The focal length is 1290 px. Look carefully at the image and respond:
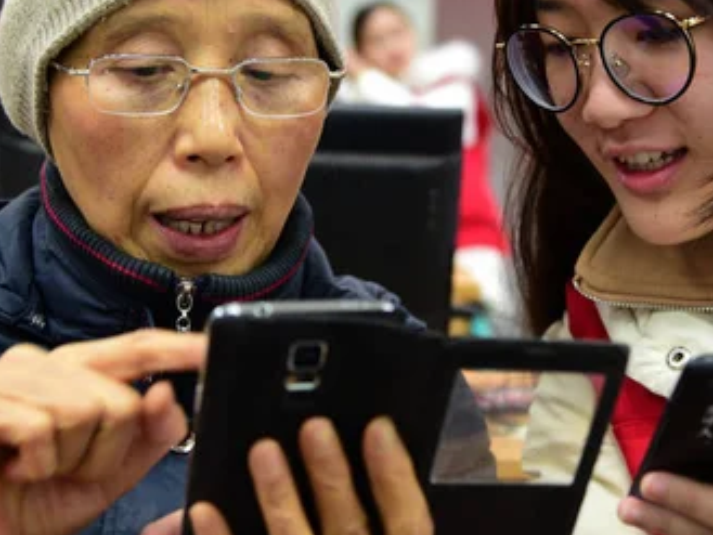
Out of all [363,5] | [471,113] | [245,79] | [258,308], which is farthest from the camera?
[363,5]

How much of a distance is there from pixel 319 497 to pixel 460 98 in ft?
13.9

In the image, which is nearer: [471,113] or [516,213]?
[516,213]

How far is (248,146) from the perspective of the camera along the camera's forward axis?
1.36 m

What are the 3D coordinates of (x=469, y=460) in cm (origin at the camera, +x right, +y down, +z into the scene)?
(9, 16, 108)

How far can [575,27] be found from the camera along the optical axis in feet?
5.06

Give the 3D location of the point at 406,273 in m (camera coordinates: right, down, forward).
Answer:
(0.08, 0.01, 2.14)

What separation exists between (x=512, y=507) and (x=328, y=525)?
16 centimetres

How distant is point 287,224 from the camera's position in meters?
1.46

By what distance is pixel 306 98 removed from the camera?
1397 mm

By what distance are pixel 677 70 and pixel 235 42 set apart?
20.5 inches

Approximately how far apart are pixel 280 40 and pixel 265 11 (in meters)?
0.04

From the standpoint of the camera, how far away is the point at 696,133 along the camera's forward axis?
59.6 inches

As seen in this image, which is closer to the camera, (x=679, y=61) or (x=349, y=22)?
(x=679, y=61)

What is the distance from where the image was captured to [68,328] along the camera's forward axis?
135 centimetres

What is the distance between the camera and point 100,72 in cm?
133

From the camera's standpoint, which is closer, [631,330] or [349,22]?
[631,330]

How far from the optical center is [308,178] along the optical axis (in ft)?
6.90

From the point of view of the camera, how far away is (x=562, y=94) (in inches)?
62.5

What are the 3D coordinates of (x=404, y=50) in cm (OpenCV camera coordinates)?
(22, -101, 602)

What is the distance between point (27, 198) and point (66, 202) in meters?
0.07

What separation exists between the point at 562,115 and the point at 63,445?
0.86 meters

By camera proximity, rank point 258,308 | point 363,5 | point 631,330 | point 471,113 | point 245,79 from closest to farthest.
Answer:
point 258,308, point 245,79, point 631,330, point 471,113, point 363,5
